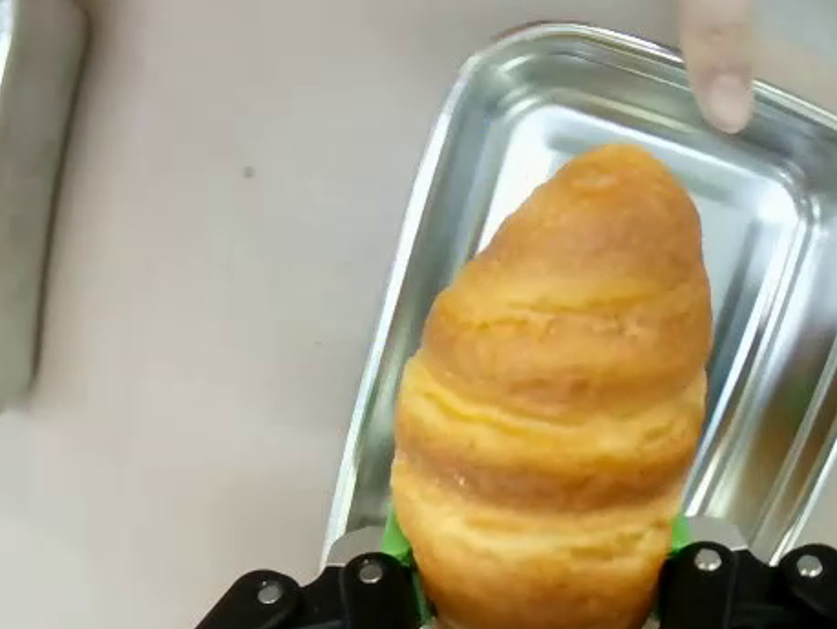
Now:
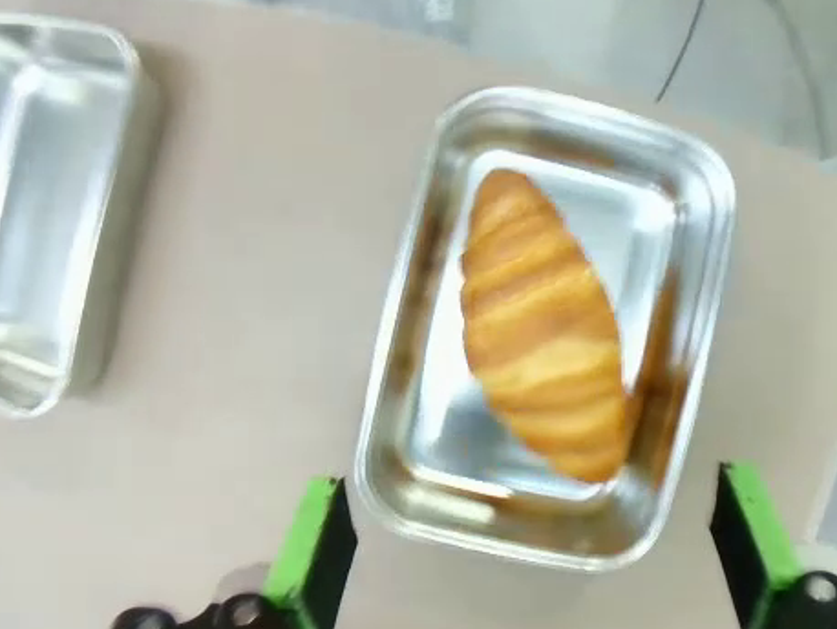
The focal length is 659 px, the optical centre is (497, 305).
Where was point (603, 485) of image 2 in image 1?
hidden
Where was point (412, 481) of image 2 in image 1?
hidden
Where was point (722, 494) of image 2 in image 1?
on the gripper
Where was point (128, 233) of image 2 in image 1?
[44, 210]
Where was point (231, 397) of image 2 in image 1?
[186, 420]
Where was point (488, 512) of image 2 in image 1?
hidden
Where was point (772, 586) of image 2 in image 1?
on the gripper
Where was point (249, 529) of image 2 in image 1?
[219, 567]
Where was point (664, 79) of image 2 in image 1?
out of view
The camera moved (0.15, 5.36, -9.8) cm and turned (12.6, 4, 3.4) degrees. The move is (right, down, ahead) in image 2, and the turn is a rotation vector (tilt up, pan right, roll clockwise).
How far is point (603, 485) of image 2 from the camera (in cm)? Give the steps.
In image 1: hidden, so can't triangulate
Estimated depth ≈ 30.9 cm
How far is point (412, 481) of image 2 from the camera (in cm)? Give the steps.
In image 1: hidden, so can't triangulate
Estimated depth ≈ 29.8 cm
